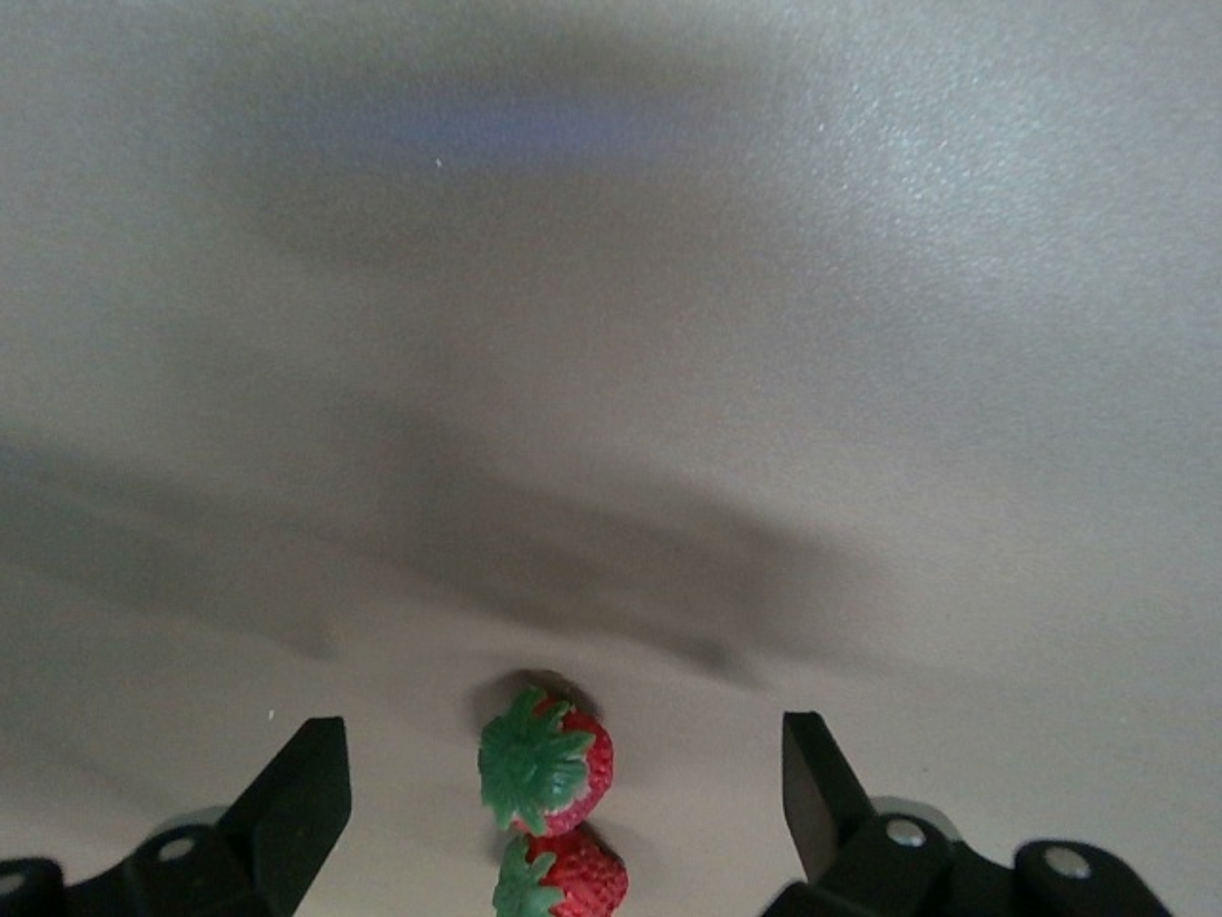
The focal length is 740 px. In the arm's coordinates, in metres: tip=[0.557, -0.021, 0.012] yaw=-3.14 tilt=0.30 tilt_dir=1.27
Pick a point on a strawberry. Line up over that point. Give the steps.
Strawberry: pixel (545, 753)
Spot straight below the gripper: (577, 676)
Gap right in the image ≈ -0.006 m
Gap up in the image ≈ -0.009 m
Image right, in the arm's axes = (cos(yaw), sin(yaw)) = (cos(-3.14), sin(-3.14)) = (-1.000, -0.002)
Image up, in the arm's axes = (-sin(yaw), cos(yaw)) = (0.002, -1.000)
Move = gap right × image right + gap up × image up = -0.006 × (-1.000, -0.002) + (-0.009) × (0.002, -1.000) = (0.006, 0.009) m
New position = tip + move = (0.557, -0.021) + (0.006, 0.009) = (0.563, -0.012) m
Distance to move = √(0.006² + 0.009²) = 0.011 m
Lined up already (within 0.02 m)? 0.011 < 0.02, so yes
